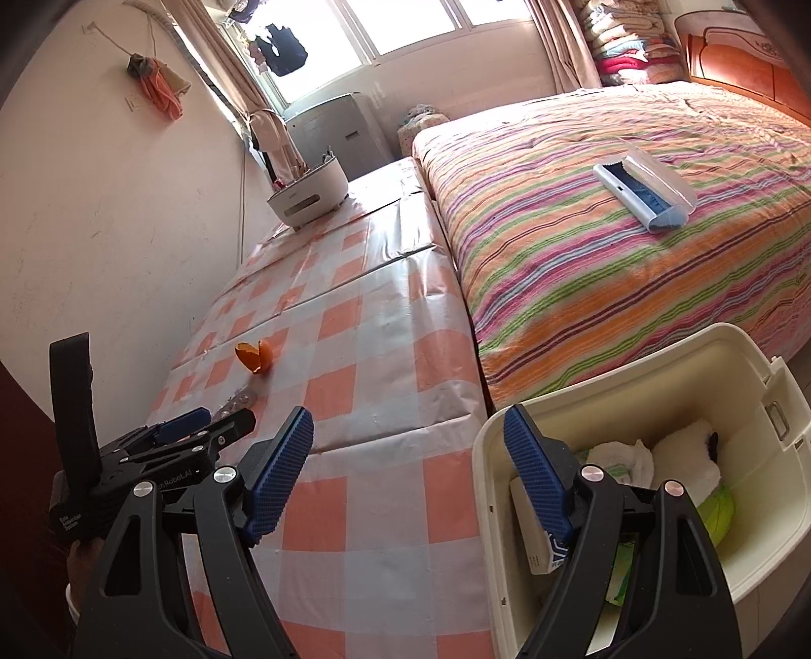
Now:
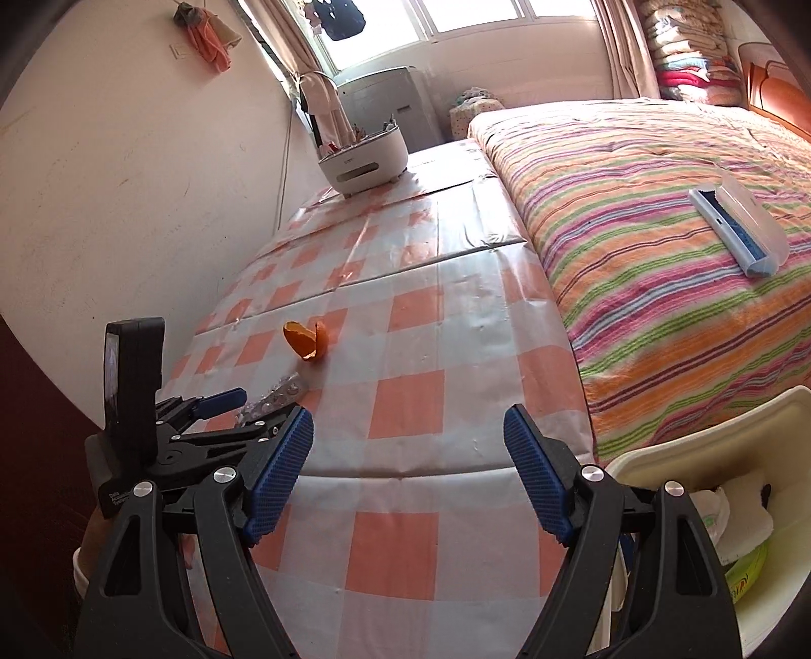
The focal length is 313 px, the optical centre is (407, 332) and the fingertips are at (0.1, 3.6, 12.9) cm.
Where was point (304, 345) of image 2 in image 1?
[253, 361]
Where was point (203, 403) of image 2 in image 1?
[164, 427]
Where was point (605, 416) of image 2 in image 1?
[502, 386]
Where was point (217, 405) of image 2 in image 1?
[181, 426]
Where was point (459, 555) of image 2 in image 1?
[362, 509]
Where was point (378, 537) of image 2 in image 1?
[304, 503]
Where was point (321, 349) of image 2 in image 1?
[265, 362]
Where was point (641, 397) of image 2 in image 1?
[534, 364]
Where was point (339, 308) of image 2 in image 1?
[283, 328]
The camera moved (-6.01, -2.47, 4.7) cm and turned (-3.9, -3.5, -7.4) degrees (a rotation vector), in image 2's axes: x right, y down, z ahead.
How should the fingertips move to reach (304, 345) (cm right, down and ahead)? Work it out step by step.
Same point in image 1: (253, 361)
Lens distortion: too large to triangulate
Estimated depth: about 29.7 cm
Right of the camera: about -10.1 cm
Down from the camera: about 1.3 cm
From the fingertips = (right, down, depth) - fingertips = (-10.1, 1.3, 29.7) - (0.1, 3.6, 12.9) = (-10.2, -2.3, 16.8) cm
If I closed now, would that point be between the fingertips? no
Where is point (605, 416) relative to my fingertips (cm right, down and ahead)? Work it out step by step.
Same point in image 1: (502, 386)
Lens distortion: too large to triangulate
Estimated depth: about 18.9 cm
Right of the camera: about 14.5 cm
Down from the camera: about 6.2 cm
From the fingertips = (right, down, depth) - fingertips = (14.5, 6.2, 18.9) - (0.1, 3.6, 12.9) = (14.4, 2.6, 6.0) cm
If I closed now, would that point be between the fingertips? no
